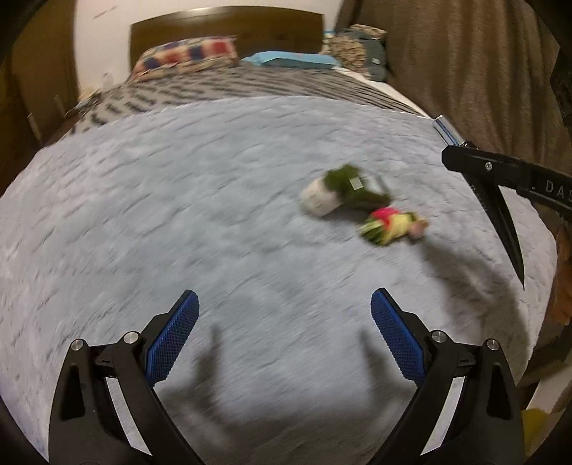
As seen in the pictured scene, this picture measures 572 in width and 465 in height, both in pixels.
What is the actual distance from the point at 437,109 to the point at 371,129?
72.4 cm

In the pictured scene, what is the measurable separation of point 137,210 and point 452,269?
1.089 feet

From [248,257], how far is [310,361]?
0.09m

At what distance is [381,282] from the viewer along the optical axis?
0.17m

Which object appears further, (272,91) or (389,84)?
(389,84)

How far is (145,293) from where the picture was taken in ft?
0.46

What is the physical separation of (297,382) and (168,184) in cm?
23.7

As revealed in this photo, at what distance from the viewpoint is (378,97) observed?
0.75 meters

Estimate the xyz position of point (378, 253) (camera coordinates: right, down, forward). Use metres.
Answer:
(0.082, 0.020, 0.185)

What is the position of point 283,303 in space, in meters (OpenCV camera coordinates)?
(-0.002, 0.052, 0.150)

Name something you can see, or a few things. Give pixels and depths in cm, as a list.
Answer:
- bed (249, 82): 65.4 cm
- dark green wrapper (348, 186): 18.6 cm
- grey blanket (179, 215): 19.7 cm
- white cup (318, 200): 19.8 cm

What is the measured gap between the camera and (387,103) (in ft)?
2.32

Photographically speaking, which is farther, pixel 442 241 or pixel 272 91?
pixel 272 91

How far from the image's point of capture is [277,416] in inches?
3.80

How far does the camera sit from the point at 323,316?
0.14m

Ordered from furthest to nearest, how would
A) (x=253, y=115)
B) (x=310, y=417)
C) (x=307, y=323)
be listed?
1. (x=253, y=115)
2. (x=307, y=323)
3. (x=310, y=417)

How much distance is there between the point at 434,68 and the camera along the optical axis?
652 millimetres

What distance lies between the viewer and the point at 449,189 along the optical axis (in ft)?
0.94
